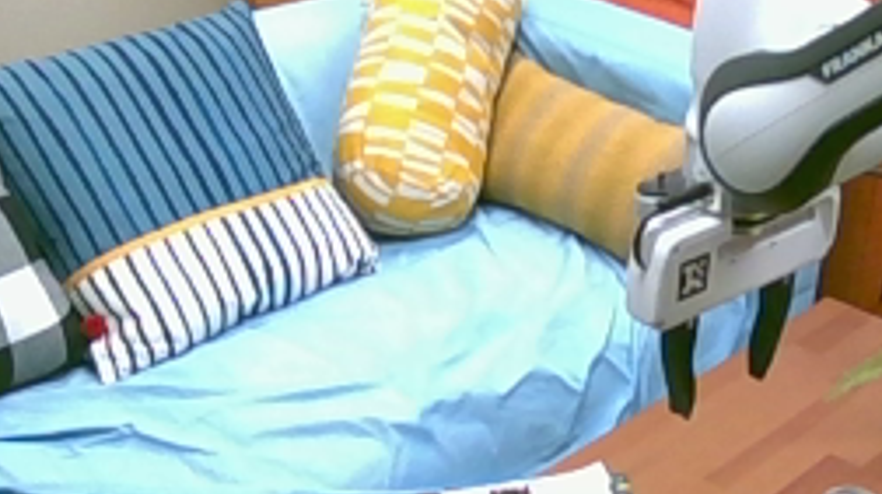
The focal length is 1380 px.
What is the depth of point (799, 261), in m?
1.077
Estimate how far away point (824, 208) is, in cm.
106.5
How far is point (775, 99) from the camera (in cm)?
81.2
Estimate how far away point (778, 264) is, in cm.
106.0
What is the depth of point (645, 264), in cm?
97.8
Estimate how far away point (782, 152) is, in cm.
82.0
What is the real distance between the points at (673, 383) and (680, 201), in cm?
16.1
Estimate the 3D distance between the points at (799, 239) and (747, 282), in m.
0.060
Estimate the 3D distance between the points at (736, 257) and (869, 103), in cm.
25.0
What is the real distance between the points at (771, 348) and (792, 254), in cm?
8.7
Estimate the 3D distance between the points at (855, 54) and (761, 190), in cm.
10.3
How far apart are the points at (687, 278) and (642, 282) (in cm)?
3.4
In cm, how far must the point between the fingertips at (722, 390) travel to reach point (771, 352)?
5.1
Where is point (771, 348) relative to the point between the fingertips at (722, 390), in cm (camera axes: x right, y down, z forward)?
4.0, -3.4, 0.0
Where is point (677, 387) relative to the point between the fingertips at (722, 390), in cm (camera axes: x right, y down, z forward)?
-4.0, -0.1, -4.2
